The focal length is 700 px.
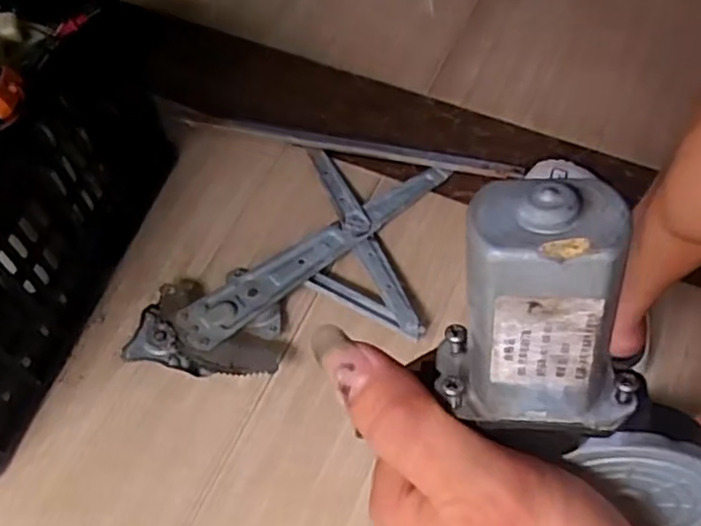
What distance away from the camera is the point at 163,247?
869mm

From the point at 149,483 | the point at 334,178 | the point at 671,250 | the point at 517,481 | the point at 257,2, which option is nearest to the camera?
the point at 517,481

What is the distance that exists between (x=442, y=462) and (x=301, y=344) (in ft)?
2.05

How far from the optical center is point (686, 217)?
21.20 inches

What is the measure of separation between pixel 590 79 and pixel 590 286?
863mm

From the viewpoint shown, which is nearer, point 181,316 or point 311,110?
point 181,316

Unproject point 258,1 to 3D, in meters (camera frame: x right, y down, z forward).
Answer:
(-0.183, -0.523, 1.396)

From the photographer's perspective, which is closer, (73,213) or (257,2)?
(73,213)

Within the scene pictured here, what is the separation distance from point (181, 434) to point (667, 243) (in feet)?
1.74

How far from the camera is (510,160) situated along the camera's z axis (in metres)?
0.91

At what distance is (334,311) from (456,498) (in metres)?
0.61

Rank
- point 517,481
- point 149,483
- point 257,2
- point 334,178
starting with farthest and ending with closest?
point 257,2
point 334,178
point 149,483
point 517,481

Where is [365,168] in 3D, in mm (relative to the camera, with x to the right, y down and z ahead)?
(20, -123, 914)

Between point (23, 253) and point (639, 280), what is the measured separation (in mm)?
592

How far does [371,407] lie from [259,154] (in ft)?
2.51

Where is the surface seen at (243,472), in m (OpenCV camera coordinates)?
(-0.115, 0.226, 0.754)

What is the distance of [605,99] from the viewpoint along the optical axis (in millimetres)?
934

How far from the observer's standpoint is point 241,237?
0.88 meters

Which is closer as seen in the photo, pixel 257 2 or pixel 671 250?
pixel 671 250

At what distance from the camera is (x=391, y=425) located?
19.8 cm

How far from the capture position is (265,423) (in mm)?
779

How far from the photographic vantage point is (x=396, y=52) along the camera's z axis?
143.7 centimetres

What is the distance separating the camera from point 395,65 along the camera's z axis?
1461mm
